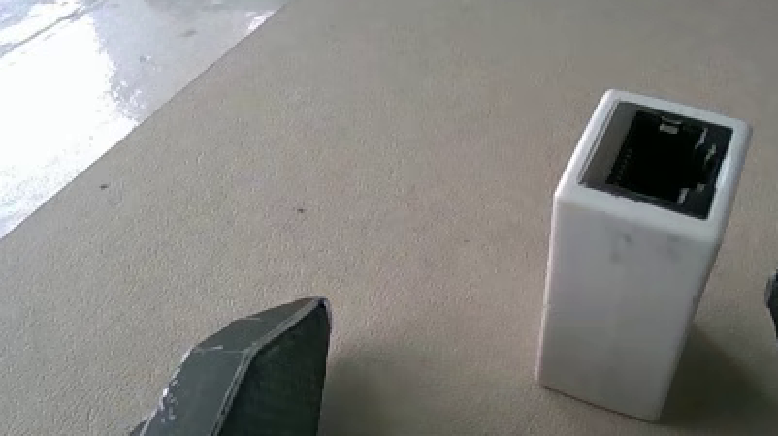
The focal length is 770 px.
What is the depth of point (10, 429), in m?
0.10
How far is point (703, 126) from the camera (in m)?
0.09
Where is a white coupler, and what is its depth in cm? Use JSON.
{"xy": [637, 264], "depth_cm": 8.1}
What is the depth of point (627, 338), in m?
0.09
